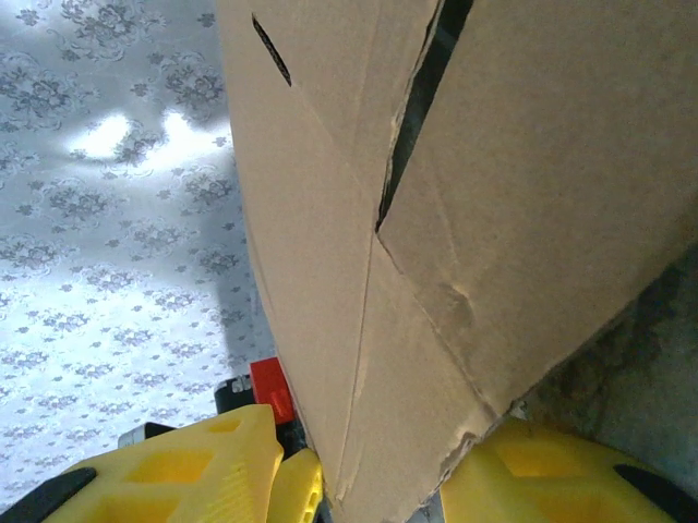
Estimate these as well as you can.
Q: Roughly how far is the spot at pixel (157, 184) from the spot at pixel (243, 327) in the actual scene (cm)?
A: 28.5 cm
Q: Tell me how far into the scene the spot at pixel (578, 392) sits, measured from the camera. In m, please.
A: 0.072 m
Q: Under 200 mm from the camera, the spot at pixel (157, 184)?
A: No
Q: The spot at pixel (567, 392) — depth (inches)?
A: 2.9 in
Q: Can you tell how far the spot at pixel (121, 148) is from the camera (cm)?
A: 41.1 cm
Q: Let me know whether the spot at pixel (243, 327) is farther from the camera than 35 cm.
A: Yes
